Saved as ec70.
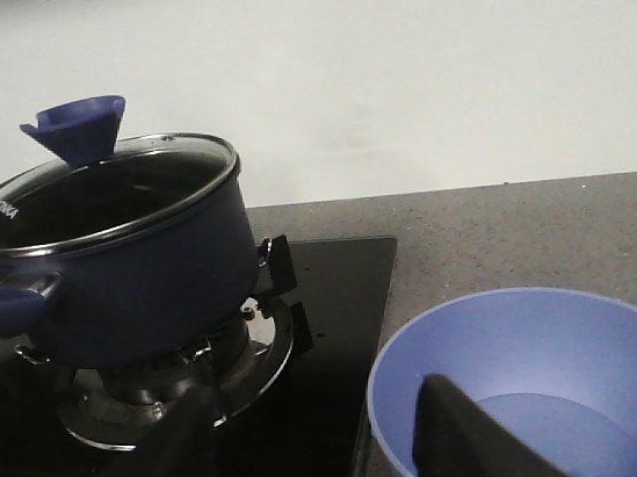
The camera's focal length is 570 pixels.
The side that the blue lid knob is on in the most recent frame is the left.
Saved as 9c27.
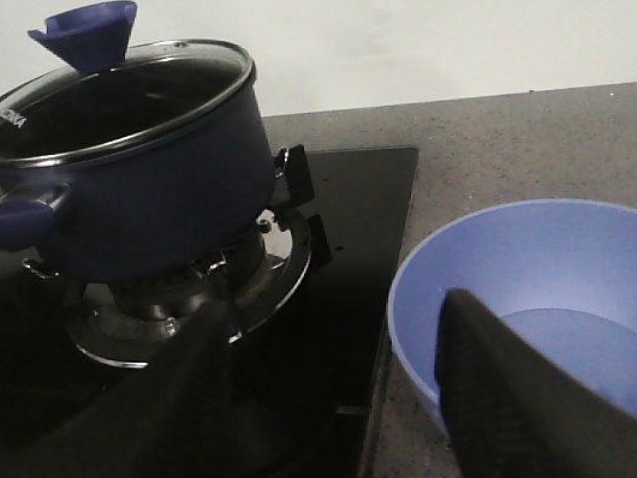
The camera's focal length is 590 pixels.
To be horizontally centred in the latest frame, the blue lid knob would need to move right.
